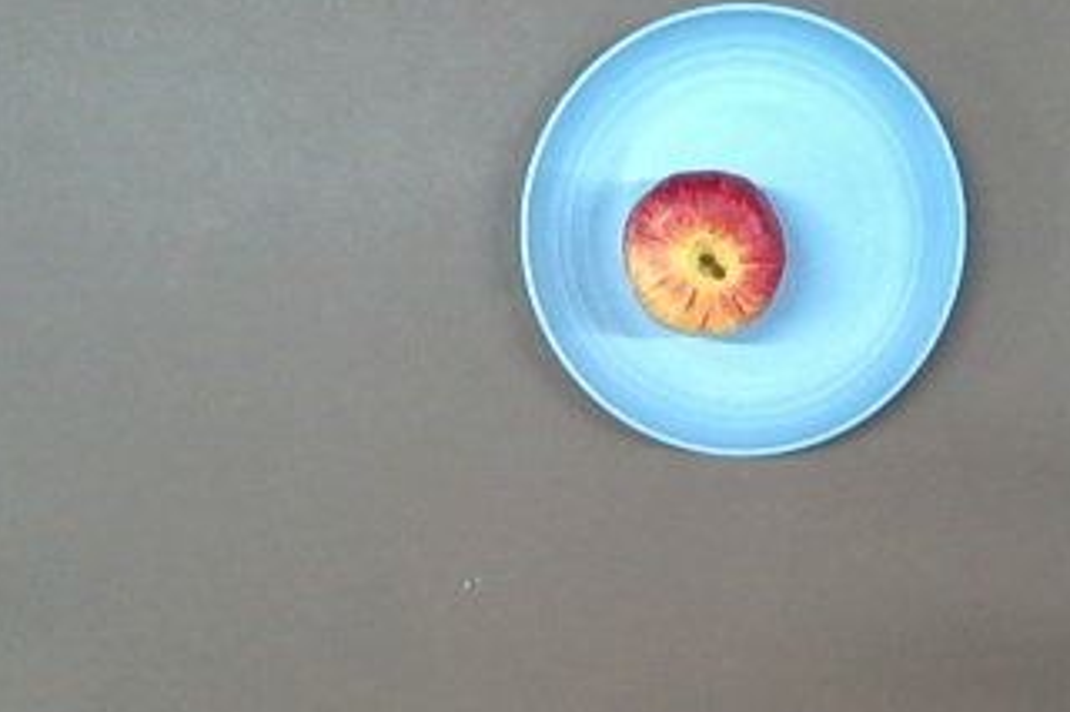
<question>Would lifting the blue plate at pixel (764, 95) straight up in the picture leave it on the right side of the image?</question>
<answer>Yes</answer>
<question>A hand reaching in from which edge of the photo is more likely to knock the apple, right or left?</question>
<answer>Right</answer>
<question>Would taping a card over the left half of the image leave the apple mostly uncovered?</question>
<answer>Yes</answer>
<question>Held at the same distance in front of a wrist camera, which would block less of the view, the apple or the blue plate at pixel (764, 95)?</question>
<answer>The apple</answer>
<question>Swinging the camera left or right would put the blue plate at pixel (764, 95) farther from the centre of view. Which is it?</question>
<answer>Left</answer>
